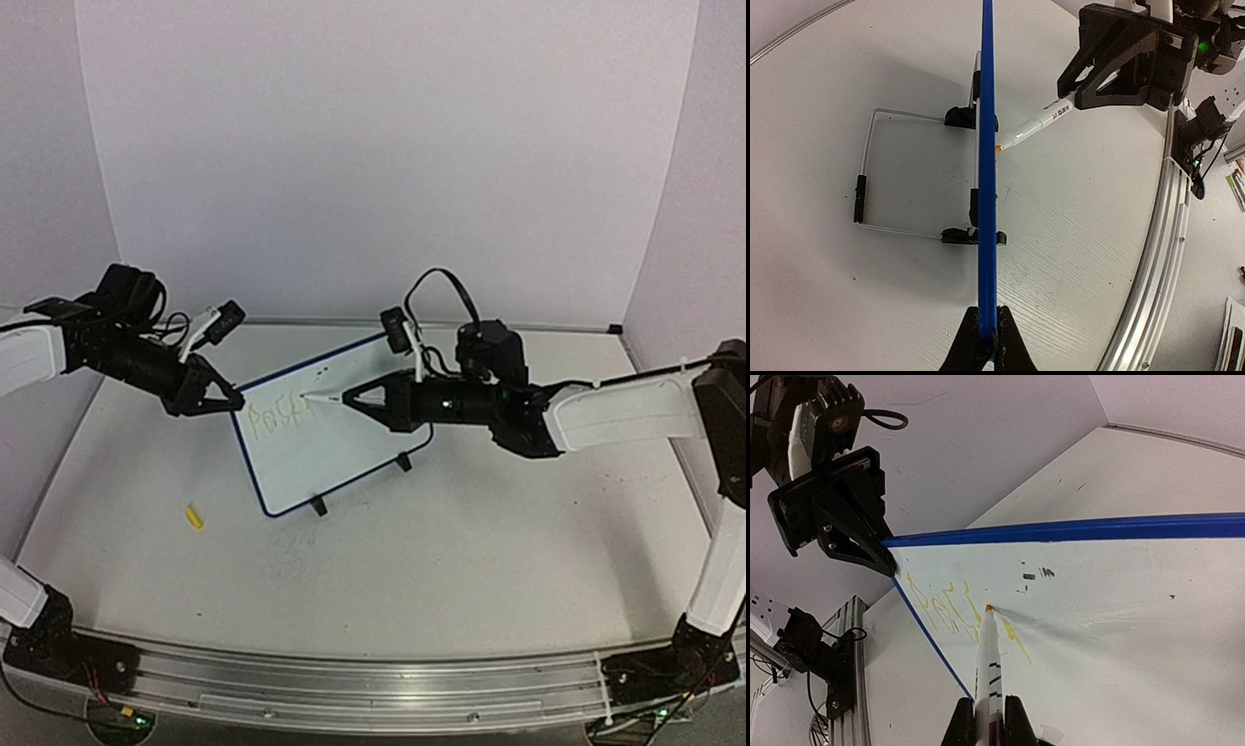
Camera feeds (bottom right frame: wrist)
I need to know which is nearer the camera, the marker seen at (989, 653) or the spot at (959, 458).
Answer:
The marker seen at (989, 653).
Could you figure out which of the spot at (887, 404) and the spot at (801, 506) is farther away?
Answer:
The spot at (887, 404).
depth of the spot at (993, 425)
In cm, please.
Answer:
About 57.2 cm.
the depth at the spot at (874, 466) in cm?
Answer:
About 23.6 cm.
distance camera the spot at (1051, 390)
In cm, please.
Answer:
About 57.7 cm.
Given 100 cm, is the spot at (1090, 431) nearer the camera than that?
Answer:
Yes.
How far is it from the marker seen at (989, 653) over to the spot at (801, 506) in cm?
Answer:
About 17.2 cm.
